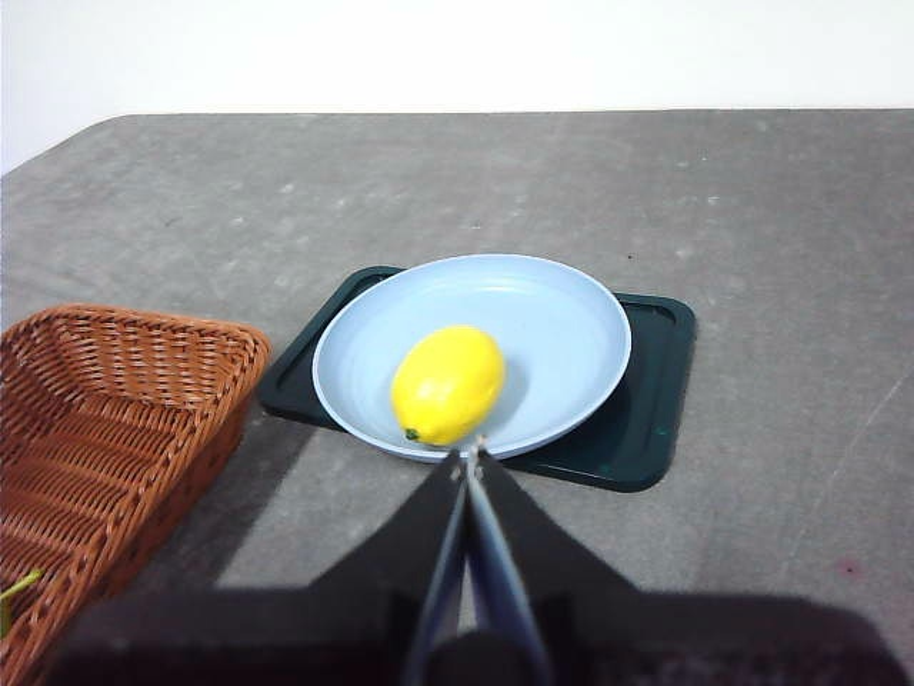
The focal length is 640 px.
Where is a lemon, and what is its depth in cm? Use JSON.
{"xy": [449, 379], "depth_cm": 34.4}
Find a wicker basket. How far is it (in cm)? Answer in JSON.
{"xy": [124, 400], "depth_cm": 43.5}
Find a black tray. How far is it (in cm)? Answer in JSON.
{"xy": [620, 450], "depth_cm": 35.3}
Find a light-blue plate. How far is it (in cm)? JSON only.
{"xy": [560, 329], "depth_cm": 42.7}
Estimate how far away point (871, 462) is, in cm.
33.2
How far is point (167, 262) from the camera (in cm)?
60.0
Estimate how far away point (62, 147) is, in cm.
88.8
